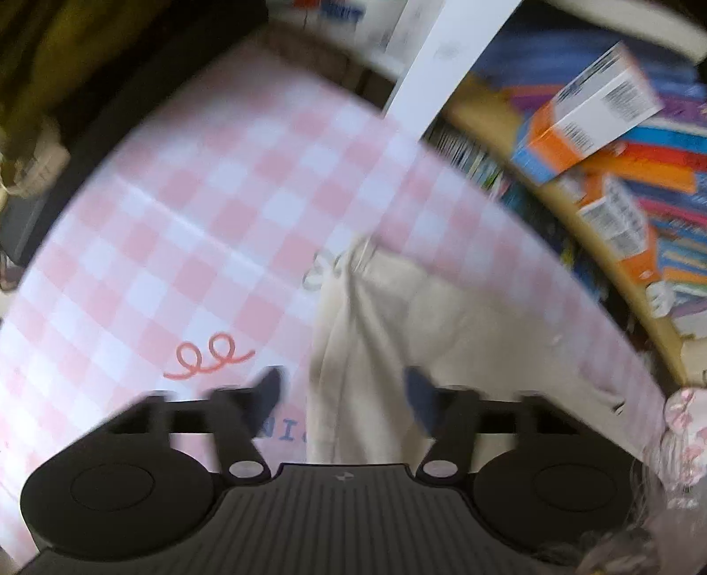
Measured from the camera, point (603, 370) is 259 mm away.
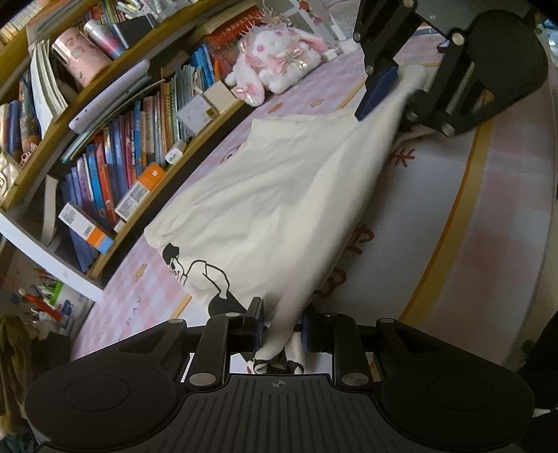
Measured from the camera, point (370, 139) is 149 mm away.
